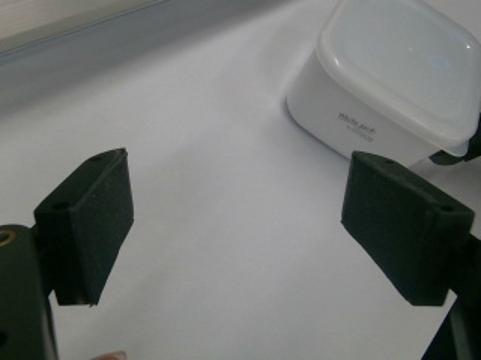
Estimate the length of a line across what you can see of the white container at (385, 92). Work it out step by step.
True size: about 11.1 cm
Edges: (318, 41), (473, 129)
Size in the image = sqrt((473 - 318)^2 + (129 - 41)^2) = 178 px
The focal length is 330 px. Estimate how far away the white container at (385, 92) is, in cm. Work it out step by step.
Distance = focal length * true size / size in the image = 330 * 11.1 / 178 = 20.6 cm
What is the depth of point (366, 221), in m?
0.096
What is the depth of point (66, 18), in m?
0.219
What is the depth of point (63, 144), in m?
0.194
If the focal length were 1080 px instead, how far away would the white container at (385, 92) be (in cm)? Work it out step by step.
Distance = focal length * true size / size in the image = 1080 * 11.1 / 178 = 67.3 cm
